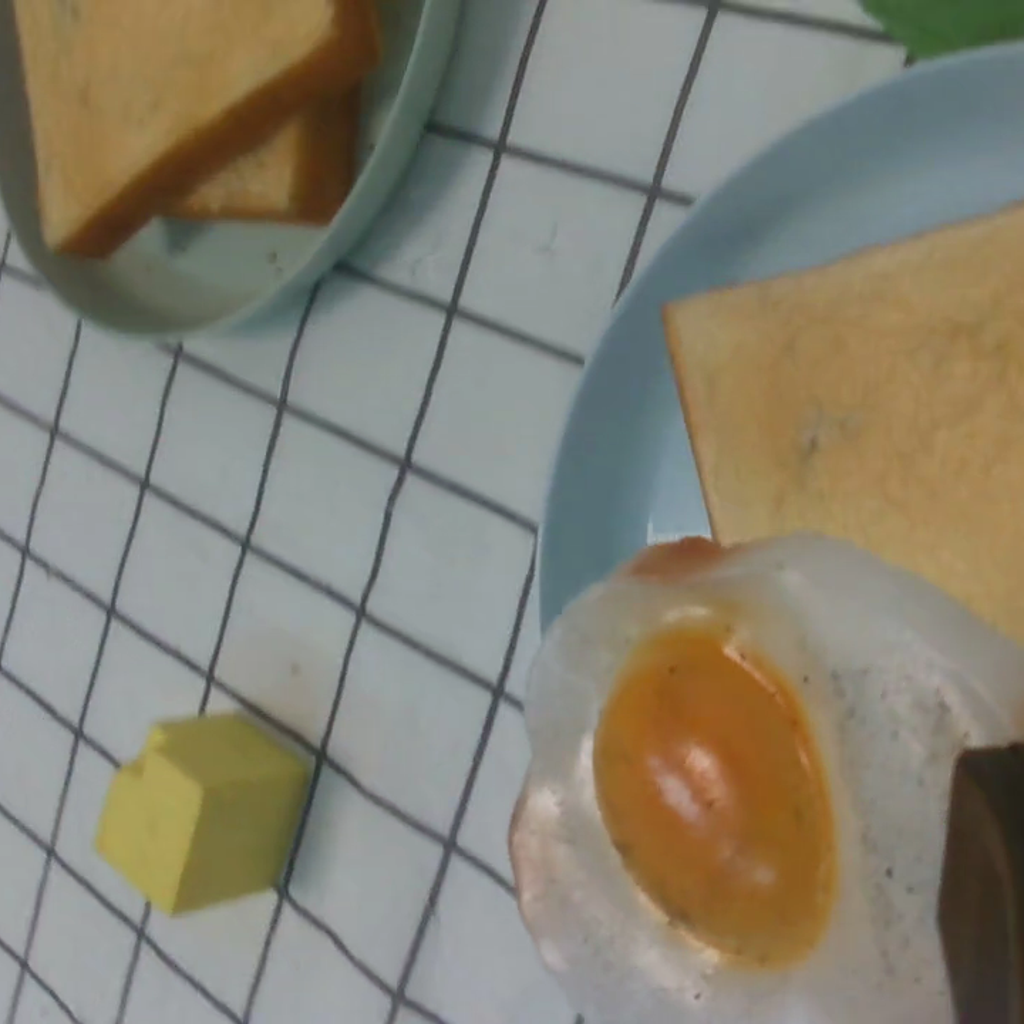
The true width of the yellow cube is 2.0 inches.
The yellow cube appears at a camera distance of 12.9 inches.
